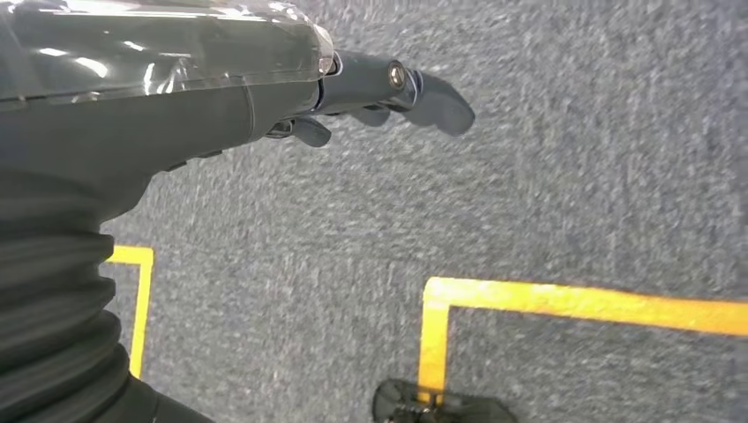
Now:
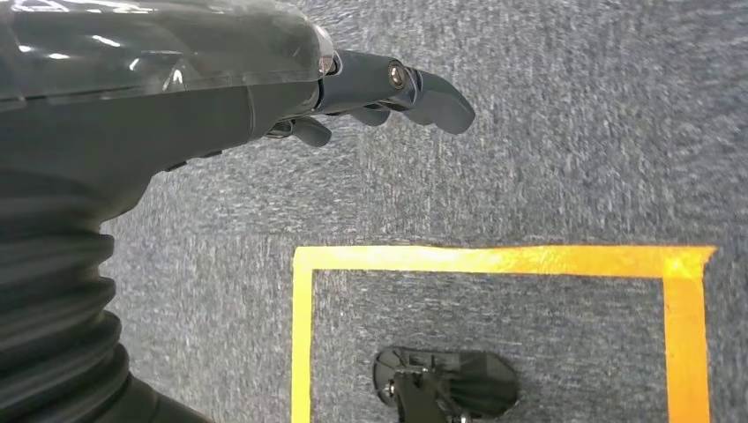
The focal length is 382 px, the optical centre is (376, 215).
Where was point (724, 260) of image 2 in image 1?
out of view
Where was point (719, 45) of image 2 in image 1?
out of view
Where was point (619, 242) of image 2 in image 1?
[656, 292]
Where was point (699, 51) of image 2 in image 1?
out of view
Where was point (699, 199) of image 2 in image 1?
out of view
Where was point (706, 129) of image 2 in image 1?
out of view
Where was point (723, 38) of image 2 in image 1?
out of view
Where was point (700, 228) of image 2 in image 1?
out of view
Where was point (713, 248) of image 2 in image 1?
out of view
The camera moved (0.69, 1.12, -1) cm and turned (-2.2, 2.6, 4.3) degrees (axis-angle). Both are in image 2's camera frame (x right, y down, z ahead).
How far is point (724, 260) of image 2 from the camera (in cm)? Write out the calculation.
Match in image 1: out of view, so can't triangulate
Depth ≈ 31.5 cm
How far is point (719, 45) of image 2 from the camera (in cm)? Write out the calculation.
Match in image 1: out of view, so can't triangulate
Depth ≈ 30.4 cm
